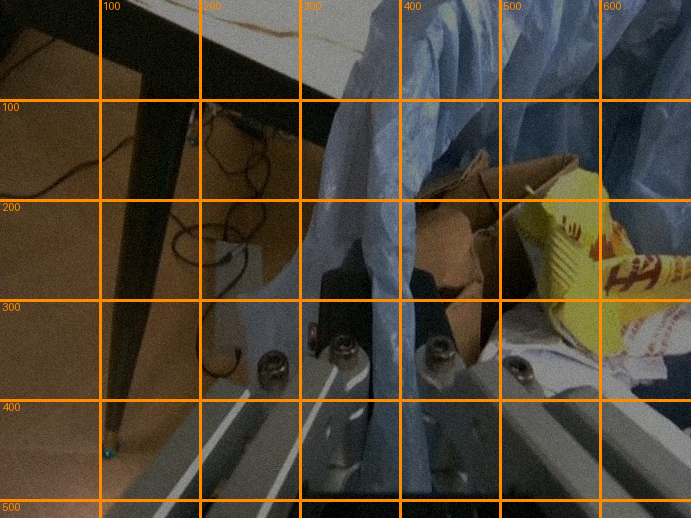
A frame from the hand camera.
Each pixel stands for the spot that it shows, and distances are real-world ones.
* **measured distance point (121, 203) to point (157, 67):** 87.8 cm
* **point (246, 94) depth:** 26.7 cm
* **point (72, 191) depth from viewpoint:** 94.7 cm
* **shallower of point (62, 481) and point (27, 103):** Point (62, 481)
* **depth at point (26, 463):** 67.1 cm
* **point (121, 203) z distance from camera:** 98.7 cm
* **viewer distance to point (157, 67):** 26.0 cm
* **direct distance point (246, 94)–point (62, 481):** 76.1 cm
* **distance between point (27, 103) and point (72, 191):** 27.8 cm
